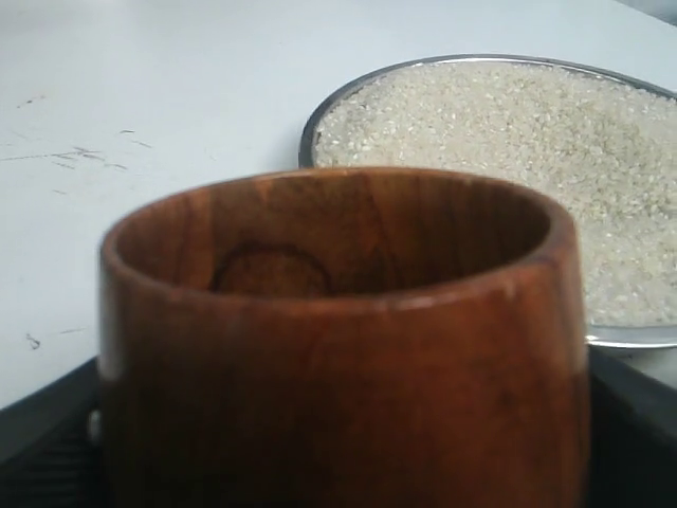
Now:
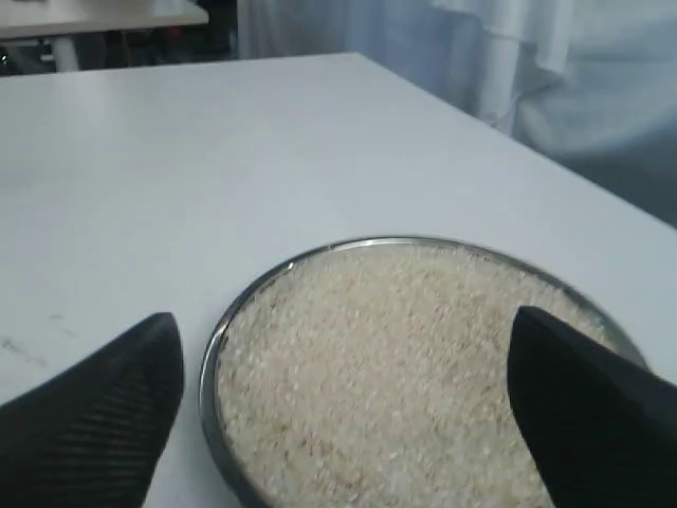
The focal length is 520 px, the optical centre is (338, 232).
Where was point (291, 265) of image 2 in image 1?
[375, 75]
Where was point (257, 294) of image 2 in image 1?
[343, 100]
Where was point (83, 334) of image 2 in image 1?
[158, 145]
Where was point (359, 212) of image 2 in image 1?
[430, 46]
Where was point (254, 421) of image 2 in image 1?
hidden
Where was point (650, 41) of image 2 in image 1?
out of view
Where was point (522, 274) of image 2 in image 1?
[627, 88]
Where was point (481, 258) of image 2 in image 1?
[580, 76]
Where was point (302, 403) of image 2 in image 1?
hidden
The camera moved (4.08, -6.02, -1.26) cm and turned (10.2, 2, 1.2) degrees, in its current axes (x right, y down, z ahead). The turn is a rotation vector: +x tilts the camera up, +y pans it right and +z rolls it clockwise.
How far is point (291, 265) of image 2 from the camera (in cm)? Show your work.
Same point in image 1: (375, 75)
Lens distortion: small
With the camera's turn undone = (375, 75) rotated by (-10.2, -2, -1.2) degrees = (354, 171)
Parallax in y = 171 - 265 = -94 px
Pixels from centre = 171 - 232 = -61 px
Depth = (focal length * move down - pixels from centre * move ahead) / parallax = (520 * (-6.02) - (-61) * (-1.26)) / (-94) = (-3130.4 - 76.86) / (-94) = -3207.26 / (-94) = 34.1 cm
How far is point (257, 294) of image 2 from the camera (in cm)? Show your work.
Same point in image 1: (343, 100)
Lens distortion: small
With the camera's turn undone = (343, 100) rotated by (-10.2, -2, -1.2) degrees = (323, 195)
Parallax in y = 195 - 294 = -99 px
Pixels from centre = 195 - 232 = -37 px
Depth = (focal length * move down - pixels from centre * move ahead) / parallax = (520 * (-6.02) - (-37) * (-1.26)) / (-99) = (-3130.4 - 46.62) / (-99) = -3177.02 / (-99) = 32.1 cm
